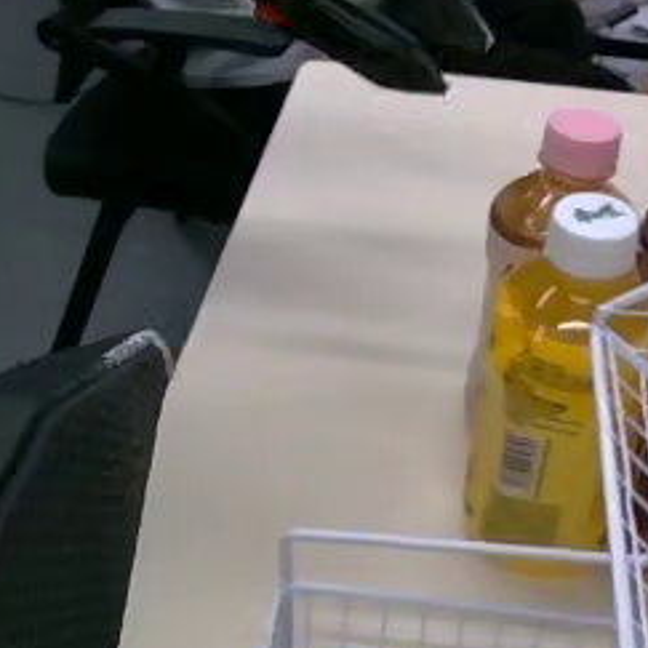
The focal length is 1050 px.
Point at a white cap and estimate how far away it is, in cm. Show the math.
Position in the image: (593, 228)
Endpoints: (548, 232), (636, 239)
Span in pixels = √((636 − 548)² + (239 − 232)²) = 88 px
Real span ≈ 3.0 cm
Depth = focal length × real span / span in pixels = 1050 × 3.0 / 88 = 35.8 cm
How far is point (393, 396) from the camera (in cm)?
49.4
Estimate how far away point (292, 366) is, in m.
0.506
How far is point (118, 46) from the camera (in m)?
1.113
